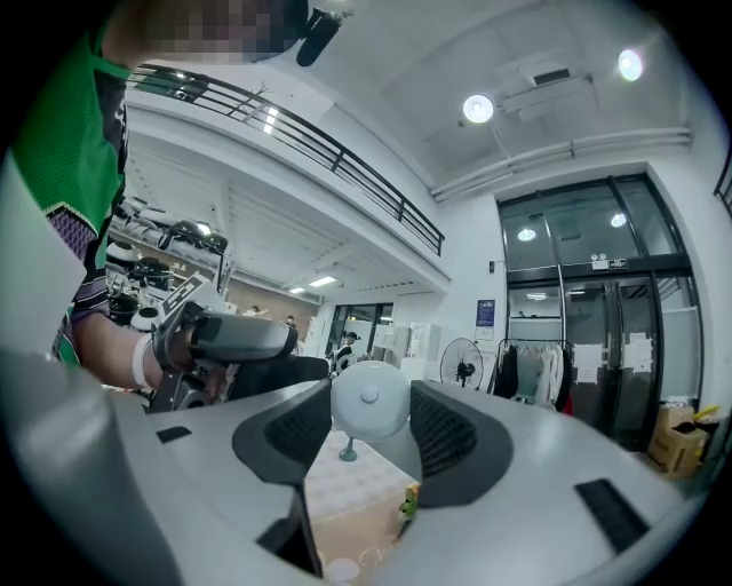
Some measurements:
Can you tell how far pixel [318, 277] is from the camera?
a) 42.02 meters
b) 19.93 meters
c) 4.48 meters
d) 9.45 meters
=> c) 4.48 meters
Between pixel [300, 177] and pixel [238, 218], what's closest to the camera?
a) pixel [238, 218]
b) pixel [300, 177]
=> b) pixel [300, 177]
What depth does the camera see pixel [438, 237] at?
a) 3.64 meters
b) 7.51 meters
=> a) 3.64 meters
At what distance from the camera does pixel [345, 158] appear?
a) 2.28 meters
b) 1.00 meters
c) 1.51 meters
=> a) 2.28 meters
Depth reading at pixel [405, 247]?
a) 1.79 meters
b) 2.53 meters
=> b) 2.53 meters
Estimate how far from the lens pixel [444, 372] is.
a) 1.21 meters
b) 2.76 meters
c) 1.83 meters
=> b) 2.76 meters
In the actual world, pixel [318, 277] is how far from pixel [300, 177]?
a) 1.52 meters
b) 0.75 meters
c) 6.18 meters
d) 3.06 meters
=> d) 3.06 meters
